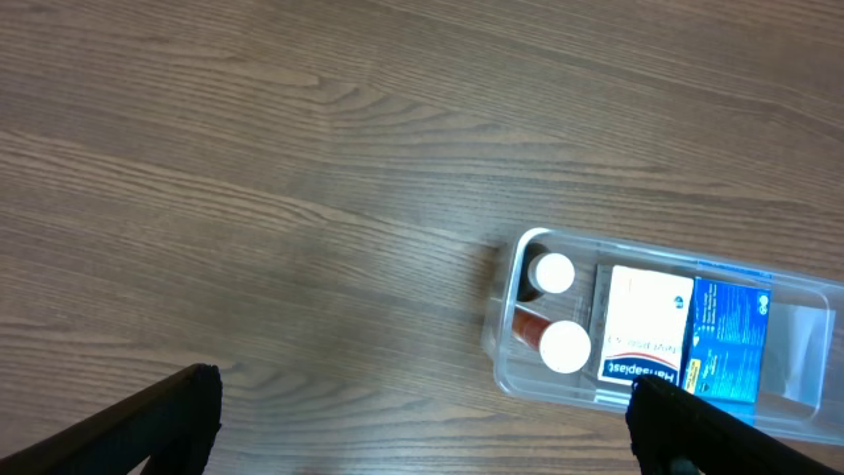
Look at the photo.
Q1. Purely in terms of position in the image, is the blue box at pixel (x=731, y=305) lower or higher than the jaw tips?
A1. higher

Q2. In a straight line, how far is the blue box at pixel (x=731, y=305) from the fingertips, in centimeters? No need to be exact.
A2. 43

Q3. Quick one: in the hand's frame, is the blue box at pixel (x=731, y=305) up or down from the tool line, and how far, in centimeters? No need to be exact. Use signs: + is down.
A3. 16

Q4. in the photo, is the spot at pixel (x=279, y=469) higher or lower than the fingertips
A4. lower

